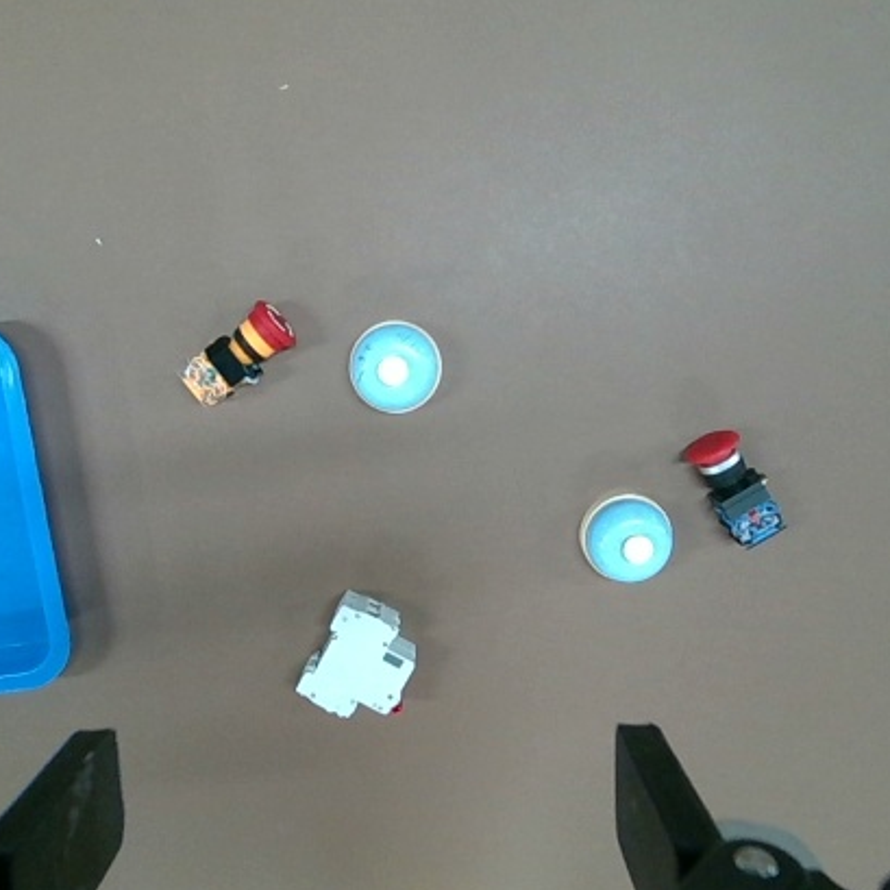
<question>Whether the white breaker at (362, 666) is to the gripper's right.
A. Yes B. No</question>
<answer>B.</answer>
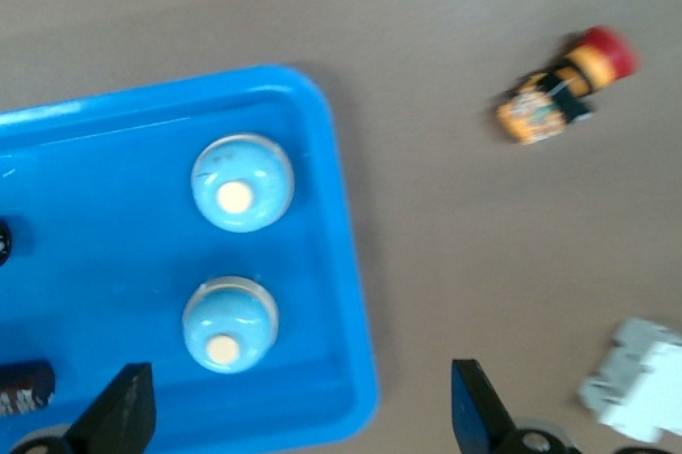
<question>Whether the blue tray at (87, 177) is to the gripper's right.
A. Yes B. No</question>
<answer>B.</answer>
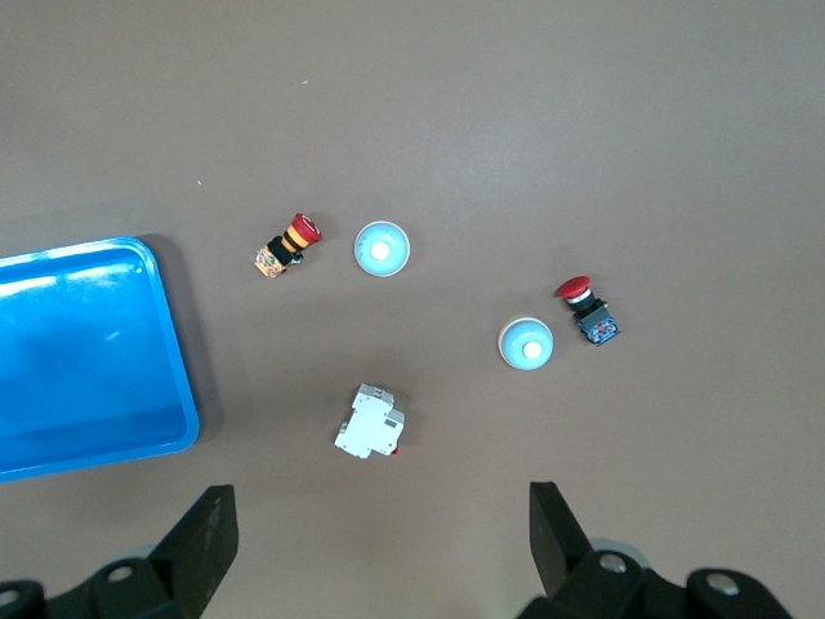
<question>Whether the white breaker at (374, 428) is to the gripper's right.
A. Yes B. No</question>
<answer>B.</answer>
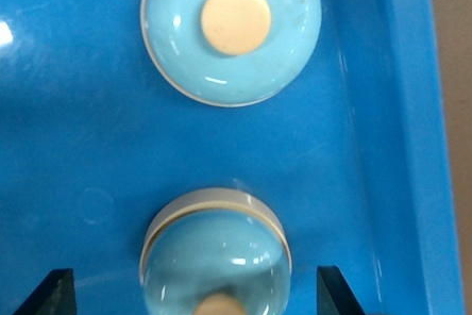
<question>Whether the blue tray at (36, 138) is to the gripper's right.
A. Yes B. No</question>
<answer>B.</answer>
